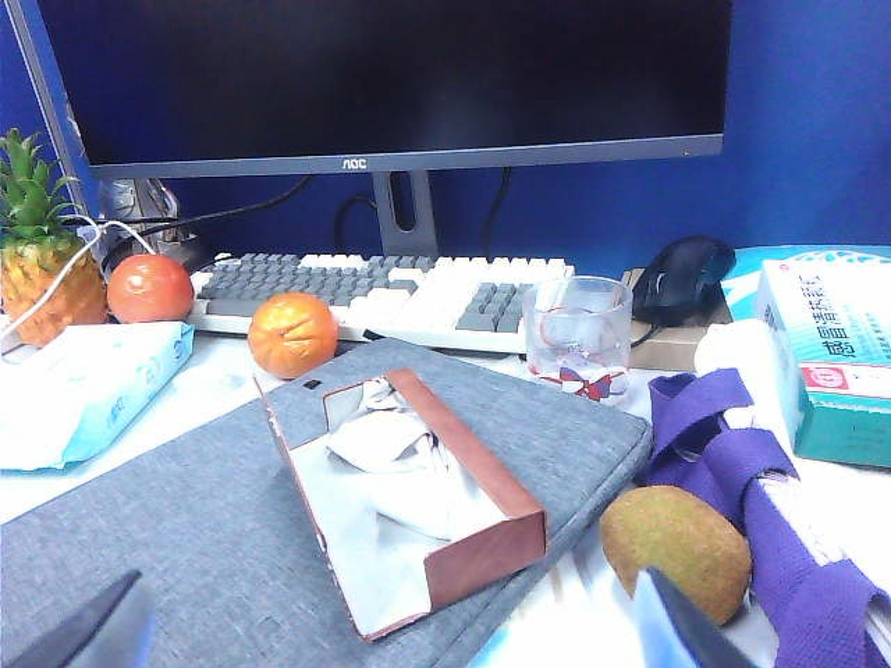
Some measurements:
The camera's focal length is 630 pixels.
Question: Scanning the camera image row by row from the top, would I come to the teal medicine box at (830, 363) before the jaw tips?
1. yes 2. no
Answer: 1

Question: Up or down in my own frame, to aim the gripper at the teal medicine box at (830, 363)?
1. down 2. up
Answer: 1

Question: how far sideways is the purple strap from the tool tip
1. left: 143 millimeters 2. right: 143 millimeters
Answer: 2

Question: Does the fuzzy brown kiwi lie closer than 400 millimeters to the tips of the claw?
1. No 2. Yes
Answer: 2

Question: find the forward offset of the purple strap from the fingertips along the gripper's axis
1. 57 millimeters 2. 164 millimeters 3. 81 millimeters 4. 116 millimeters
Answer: 2

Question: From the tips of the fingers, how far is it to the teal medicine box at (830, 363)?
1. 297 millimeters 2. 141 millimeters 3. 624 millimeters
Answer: 1

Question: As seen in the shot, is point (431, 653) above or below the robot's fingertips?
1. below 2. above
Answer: 1

